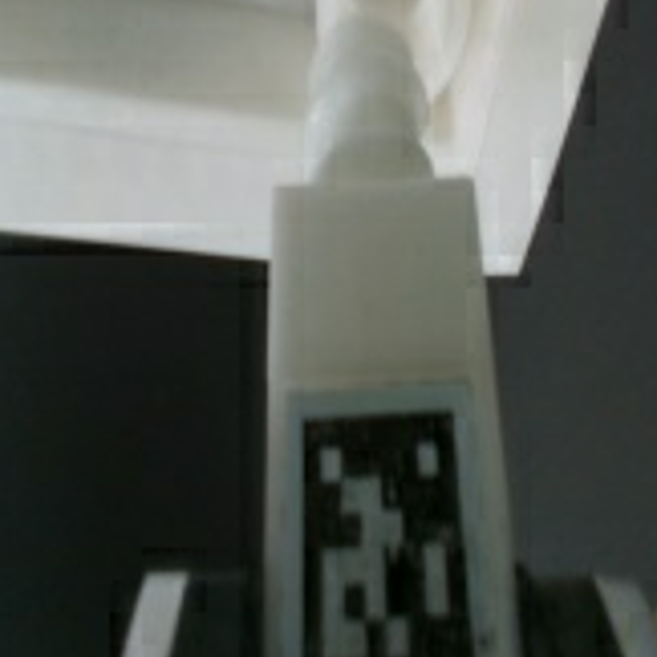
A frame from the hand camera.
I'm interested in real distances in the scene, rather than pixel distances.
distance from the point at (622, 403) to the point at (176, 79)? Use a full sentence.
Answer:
The straight-line distance between the point at (622, 403) and the point at (176, 79) is 18.9 centimeters.
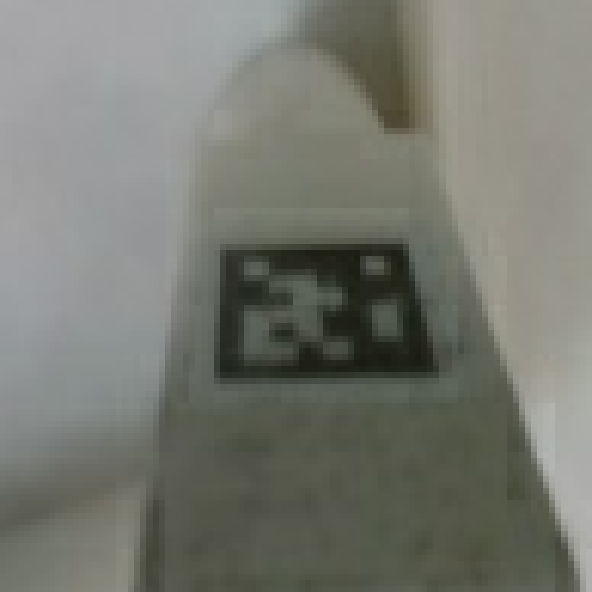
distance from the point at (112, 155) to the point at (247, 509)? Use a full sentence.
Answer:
The straight-line distance between the point at (112, 155) and the point at (247, 509) is 8.6 centimeters.
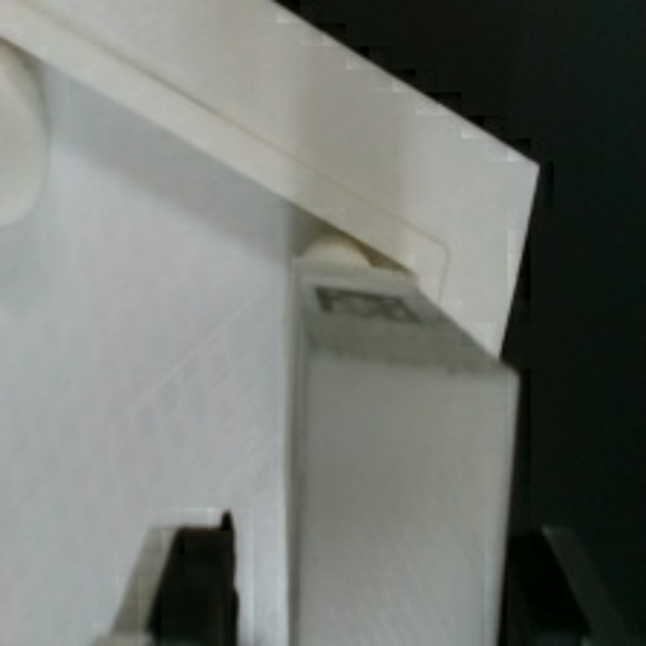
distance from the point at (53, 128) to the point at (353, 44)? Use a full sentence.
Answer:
The straight-line distance between the point at (53, 128) and the point at (353, 44) is 9.8 centimeters.
